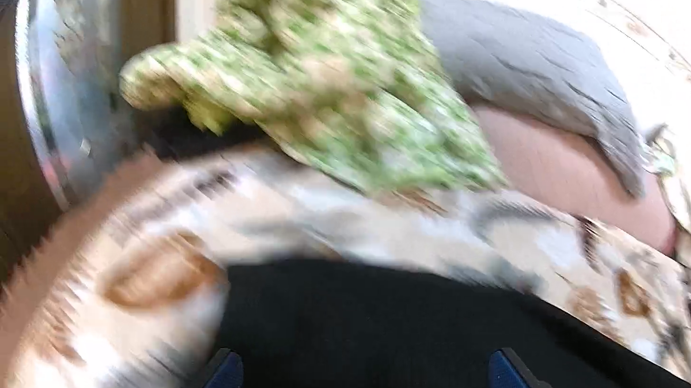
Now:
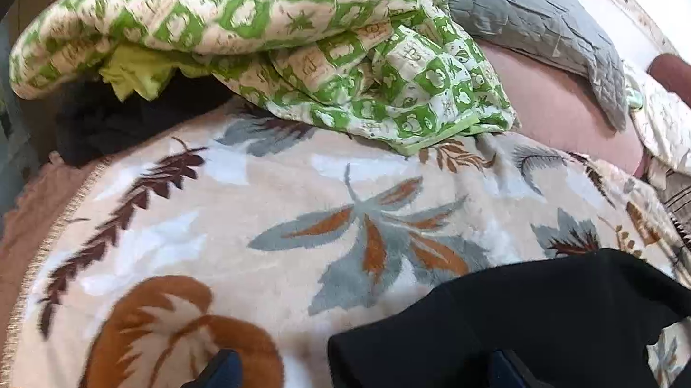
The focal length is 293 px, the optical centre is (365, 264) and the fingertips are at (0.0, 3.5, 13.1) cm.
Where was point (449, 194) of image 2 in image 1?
[374, 225]
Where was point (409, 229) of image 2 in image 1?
[324, 242]
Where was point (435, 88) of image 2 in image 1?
[402, 148]
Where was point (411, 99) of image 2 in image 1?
[383, 155]
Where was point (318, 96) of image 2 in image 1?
[321, 147]
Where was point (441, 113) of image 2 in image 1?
[405, 167]
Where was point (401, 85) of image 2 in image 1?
[376, 144]
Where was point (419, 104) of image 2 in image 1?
[388, 159]
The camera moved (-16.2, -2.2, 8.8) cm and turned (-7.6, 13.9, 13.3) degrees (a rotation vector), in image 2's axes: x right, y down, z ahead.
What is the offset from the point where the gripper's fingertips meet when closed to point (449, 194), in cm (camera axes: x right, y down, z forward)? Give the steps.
Match in image 1: (374, 225)
Lens distortion: small
Without the rotation = (374, 225) rotated by (7.6, -13.9, -13.3) degrees = (287, 191)
Parallax in x = 287 − 449 = -162 px
Pixels from centre = 287 − 365 = -78 px
Depth = (focal length × move right − pixels from centre × move ahead) / parallax = (293 × (-16.2) − (-78) × 8.8) / (-162) = (-4746.6 − (-686.4)) / (-162) = -4060.2 / (-162) = 25.1 cm
Right of the camera ≈ 7.6 cm
Down from the camera ≈ -6.4 cm
From the fingertips = (right, down, depth) − fingertips = (7.6, -6.4, 25.1) − (0.0, 3.5, 13.1) = (7.6, -9.9, 12.0) cm
Between the fingers? no
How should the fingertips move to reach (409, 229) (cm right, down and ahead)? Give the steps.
Match in image 1: (324, 242)
Lens distortion: small
Without the rotation = (324, 242) rotated by (7.6, -13.9, -13.3) degrees = (237, 219)
Parallax in x = 237 − 409 = -172 px
Pixels from centre = 237 − 365 = -128 px
Depth = (focal length × move right − pixels from centre × move ahead) / parallax = (293 × (-16.2) − (-128) × 8.8) / (-172) = (-4746.6 − (-1126.4)) / (-172) = -3620.2 / (-172) = 21.0 cm
Right of the camera = (x − centre x) × depth / focal length = (409 − 365) × 21.0 / 293 = 3.2 cm
Down from the camera = (y − centre y) × depth / focal length = (229 − 264) × 21.0 / 293 = -2.5 cm
From the fingertips = (right, down, depth) − fingertips = (3.2, -2.5, 21.0) − (0.0, 3.5, 13.1) = (3.2, -6.0, 7.9) cm
Between the fingers? no
